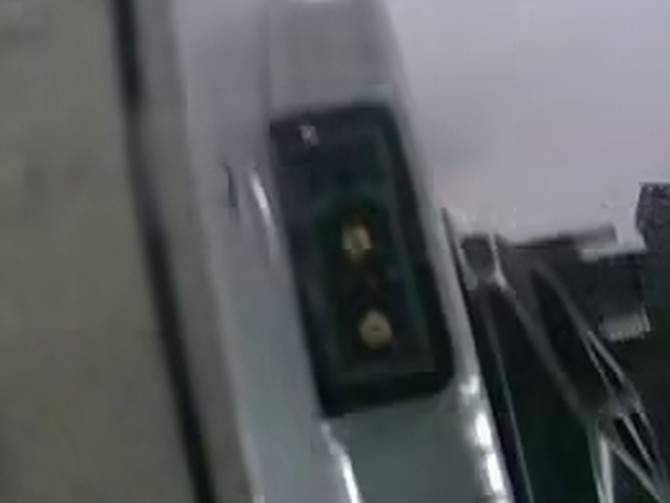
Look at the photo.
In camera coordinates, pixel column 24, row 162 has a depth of 62 mm.
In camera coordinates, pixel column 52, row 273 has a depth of 57 mm.
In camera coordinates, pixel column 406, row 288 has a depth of 76 mm.
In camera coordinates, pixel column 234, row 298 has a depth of 65 mm.
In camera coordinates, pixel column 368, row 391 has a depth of 73 mm.
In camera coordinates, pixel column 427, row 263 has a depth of 77 mm.
